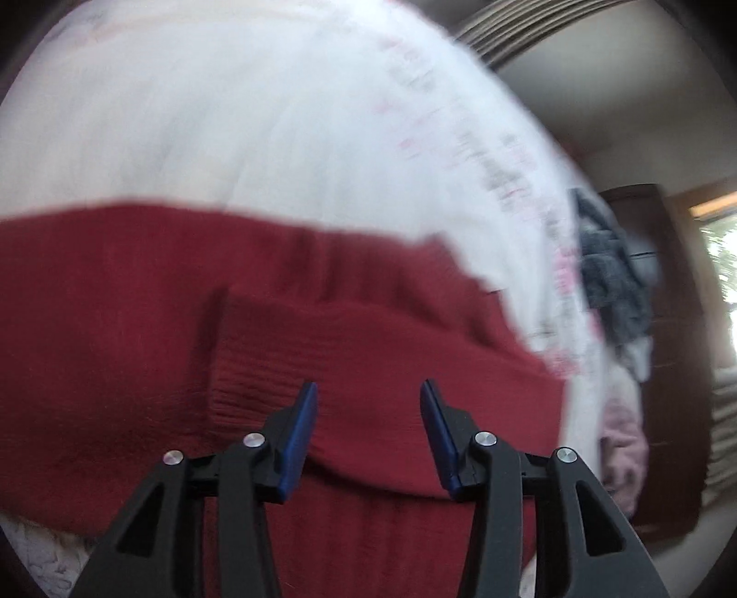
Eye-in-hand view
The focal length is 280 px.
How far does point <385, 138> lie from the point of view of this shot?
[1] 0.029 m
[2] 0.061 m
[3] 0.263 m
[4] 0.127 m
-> [3] 0.263 m
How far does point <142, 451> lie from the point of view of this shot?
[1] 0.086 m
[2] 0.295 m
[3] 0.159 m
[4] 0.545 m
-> [1] 0.086 m
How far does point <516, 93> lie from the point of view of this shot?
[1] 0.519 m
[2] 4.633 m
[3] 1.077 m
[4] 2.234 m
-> [3] 1.077 m
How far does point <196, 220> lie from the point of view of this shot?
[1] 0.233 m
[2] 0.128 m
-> [2] 0.128 m
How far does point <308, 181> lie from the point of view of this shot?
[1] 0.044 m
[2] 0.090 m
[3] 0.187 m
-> [3] 0.187 m
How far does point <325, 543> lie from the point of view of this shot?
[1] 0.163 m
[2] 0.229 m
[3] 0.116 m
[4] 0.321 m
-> [3] 0.116 m
